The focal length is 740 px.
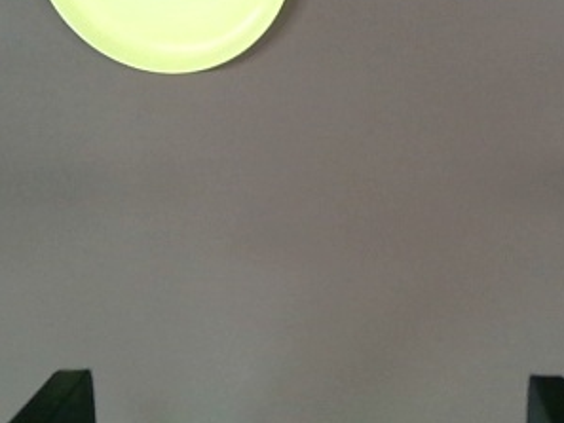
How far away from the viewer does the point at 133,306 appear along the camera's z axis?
66.7 cm

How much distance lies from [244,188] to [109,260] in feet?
0.45

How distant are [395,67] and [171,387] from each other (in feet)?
1.18

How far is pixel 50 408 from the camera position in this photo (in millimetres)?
141

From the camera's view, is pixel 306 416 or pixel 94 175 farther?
pixel 306 416

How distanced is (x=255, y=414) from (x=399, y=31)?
378 mm

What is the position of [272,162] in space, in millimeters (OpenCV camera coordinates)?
(-7, -40, 591)

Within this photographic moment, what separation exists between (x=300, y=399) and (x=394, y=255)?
6.72 inches

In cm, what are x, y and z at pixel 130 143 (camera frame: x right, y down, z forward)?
(-11.9, -5.6, 59.9)

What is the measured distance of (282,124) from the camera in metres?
0.57

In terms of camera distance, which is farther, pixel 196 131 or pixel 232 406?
pixel 232 406

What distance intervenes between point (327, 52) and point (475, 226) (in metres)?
0.19

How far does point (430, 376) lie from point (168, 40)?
36.7 centimetres

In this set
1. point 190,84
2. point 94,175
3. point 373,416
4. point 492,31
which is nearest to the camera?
point 492,31

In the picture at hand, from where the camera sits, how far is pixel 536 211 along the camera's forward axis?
0.58m

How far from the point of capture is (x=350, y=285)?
2.072ft

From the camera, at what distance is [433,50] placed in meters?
0.53

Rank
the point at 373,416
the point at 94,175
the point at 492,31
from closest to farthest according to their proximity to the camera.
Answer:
the point at 492,31 → the point at 94,175 → the point at 373,416

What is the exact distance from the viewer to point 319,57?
0.55 metres

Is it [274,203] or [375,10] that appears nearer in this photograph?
[375,10]

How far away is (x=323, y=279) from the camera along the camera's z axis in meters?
0.63

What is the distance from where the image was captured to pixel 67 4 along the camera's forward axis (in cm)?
54.5

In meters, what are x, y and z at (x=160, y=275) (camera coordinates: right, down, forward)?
(-0.101, 0.053, 0.650)
